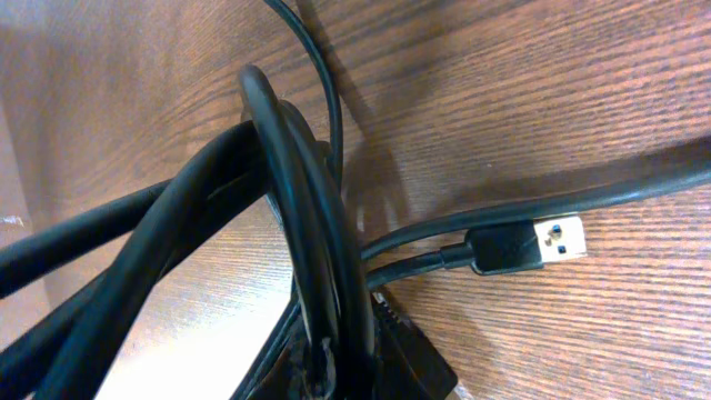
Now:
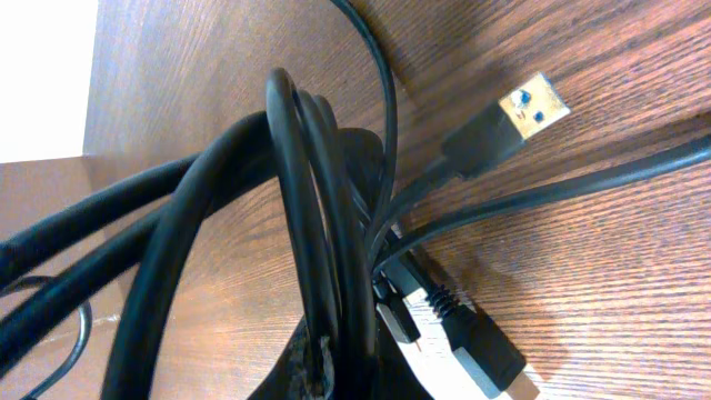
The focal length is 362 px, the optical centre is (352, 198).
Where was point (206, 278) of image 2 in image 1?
[129, 183]
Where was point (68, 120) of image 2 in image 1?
out of view
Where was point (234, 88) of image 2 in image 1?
out of view
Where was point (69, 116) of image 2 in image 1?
out of view
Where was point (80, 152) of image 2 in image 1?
out of view
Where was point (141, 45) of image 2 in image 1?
out of view
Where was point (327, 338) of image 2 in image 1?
on the gripper
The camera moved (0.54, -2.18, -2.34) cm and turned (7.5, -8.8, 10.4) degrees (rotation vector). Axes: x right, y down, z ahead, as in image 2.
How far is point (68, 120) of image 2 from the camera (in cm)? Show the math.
Match in image 1: out of view, so can't triangulate
Estimated depth ≈ 73.6 cm
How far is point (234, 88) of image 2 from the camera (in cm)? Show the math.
Match in image 1: out of view, so can't triangulate
Estimated depth ≈ 26.6 cm
